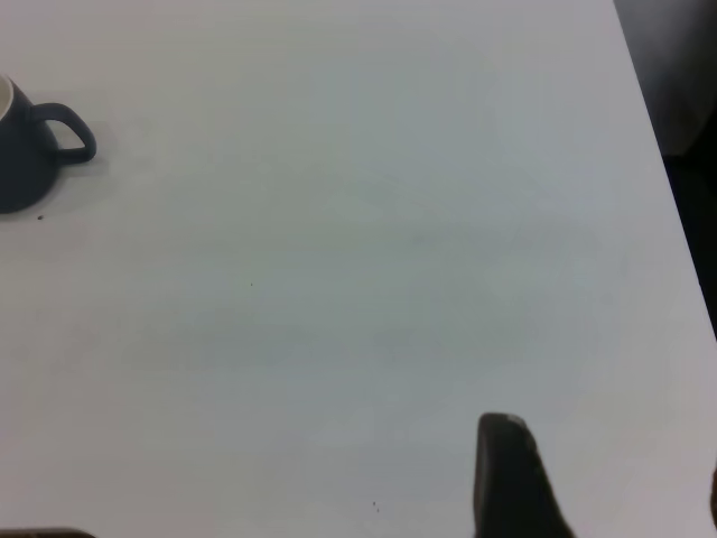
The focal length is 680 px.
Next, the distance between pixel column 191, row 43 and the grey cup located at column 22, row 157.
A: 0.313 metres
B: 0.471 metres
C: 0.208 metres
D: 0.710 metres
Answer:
C
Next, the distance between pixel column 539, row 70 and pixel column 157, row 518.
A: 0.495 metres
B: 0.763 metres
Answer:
A
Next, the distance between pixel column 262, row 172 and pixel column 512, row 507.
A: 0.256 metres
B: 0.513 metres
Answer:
B
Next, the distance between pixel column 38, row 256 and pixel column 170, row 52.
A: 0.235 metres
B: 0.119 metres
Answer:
A
